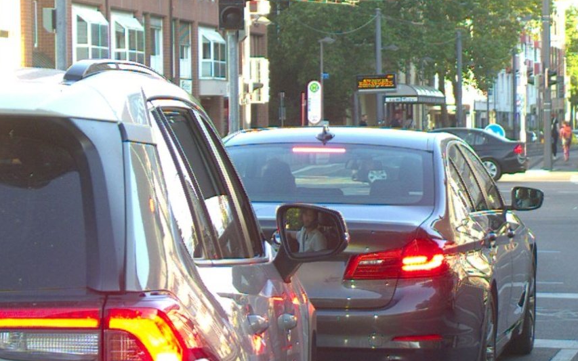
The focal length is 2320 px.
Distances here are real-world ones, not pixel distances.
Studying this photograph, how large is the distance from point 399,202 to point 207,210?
580 centimetres

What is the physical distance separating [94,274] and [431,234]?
22.1 ft

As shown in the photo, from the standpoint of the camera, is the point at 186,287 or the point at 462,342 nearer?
the point at 186,287

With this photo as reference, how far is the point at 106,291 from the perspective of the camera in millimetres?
4244

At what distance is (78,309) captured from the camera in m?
4.32

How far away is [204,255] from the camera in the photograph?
5182 mm

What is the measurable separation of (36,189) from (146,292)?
411 millimetres

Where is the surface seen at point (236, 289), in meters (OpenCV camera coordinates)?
(-0.12, 0.25, 5.40)

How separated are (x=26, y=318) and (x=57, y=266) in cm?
16

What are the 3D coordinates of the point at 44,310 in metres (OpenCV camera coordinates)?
(-0.46, 0.24, 4.35)

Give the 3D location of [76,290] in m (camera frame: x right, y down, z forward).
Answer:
(-0.40, 0.21, 4.37)

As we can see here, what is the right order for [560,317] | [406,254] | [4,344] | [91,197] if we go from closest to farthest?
[4,344]
[91,197]
[406,254]
[560,317]

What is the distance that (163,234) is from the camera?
4566 millimetres

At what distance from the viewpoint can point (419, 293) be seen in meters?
11.0

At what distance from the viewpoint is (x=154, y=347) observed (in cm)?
440

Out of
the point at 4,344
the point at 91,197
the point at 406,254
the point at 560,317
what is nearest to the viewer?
the point at 4,344

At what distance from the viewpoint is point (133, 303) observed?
4.38 m

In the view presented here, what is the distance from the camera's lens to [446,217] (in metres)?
11.1

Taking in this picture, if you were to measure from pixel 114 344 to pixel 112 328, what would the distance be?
0.33 ft

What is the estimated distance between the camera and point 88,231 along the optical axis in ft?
14.7

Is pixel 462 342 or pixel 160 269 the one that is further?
pixel 462 342

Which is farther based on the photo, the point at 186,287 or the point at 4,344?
the point at 186,287

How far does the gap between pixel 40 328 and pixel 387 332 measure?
6.64 meters
